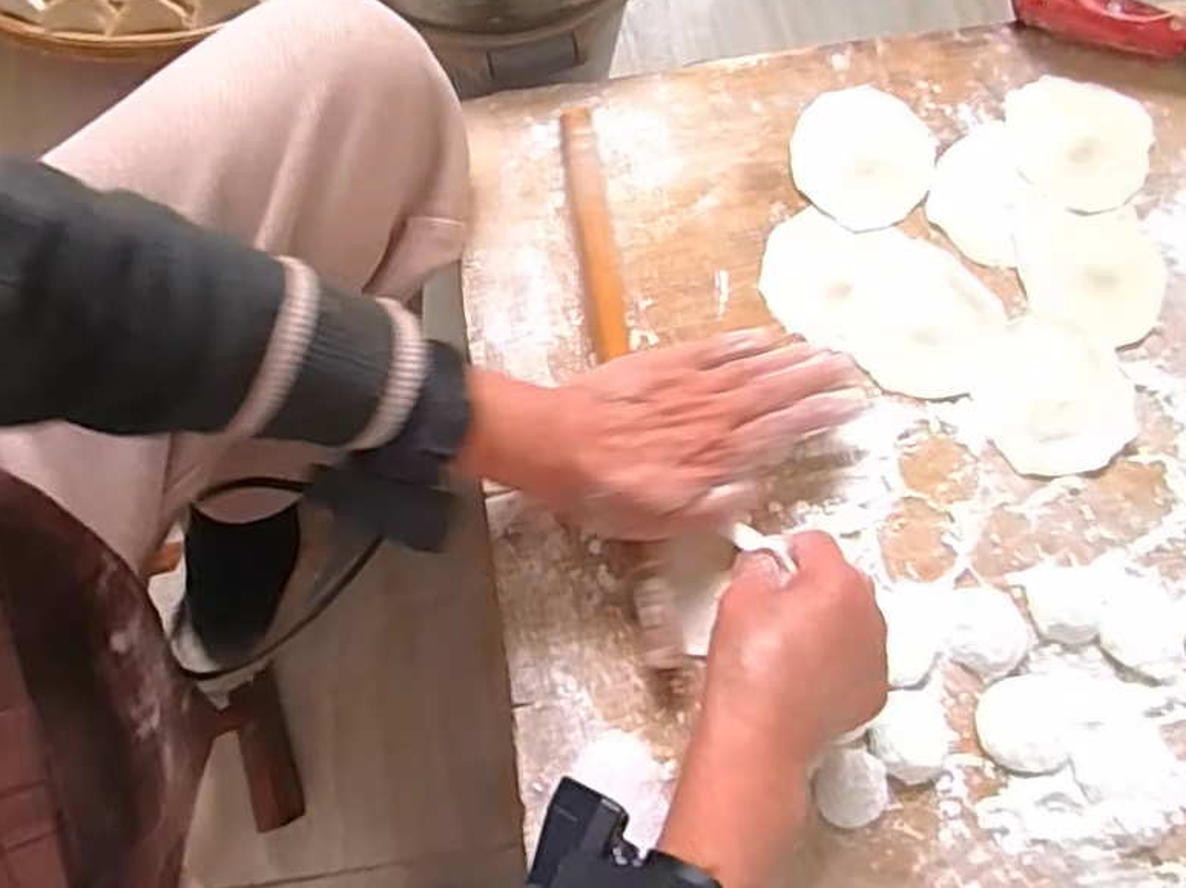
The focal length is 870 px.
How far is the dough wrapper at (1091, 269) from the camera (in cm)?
49.3
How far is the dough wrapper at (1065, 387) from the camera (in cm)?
47.3
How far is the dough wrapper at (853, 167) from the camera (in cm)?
51.3
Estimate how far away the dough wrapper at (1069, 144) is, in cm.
51.6
